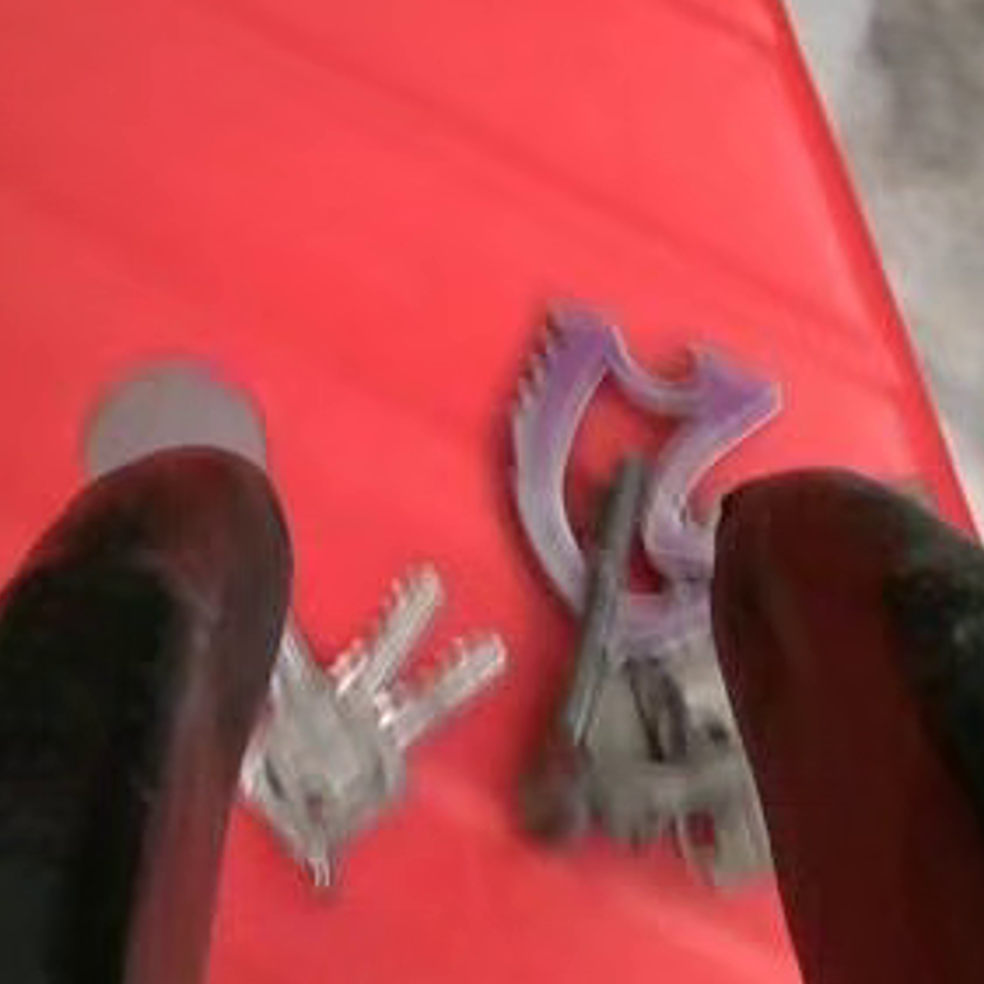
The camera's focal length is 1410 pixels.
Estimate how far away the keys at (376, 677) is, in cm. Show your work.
Real size ≈ 4.7 cm
Endpoints: (263, 817), (442, 597)
Size in pixels = √((442 - 263)² + (817 - 597)²) = 284 px
Depth = focal length × real size / size in pixels = 1410 × 4.7 / 284 = 23.3 cm
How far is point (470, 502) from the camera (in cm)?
24.7
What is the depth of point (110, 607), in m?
0.070
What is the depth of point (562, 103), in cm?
26.5
